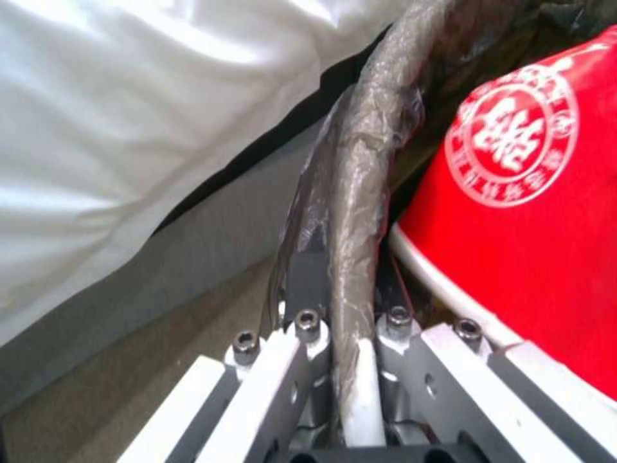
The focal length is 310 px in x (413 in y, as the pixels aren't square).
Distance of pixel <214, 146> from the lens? 355 mm
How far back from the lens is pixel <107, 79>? 255 mm
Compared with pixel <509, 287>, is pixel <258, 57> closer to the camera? Nope
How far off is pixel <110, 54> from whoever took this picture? 249 mm
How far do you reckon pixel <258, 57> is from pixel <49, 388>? 522 mm
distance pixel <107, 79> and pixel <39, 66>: 43 mm
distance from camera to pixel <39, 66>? 230 mm
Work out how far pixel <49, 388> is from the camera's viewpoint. 502 mm
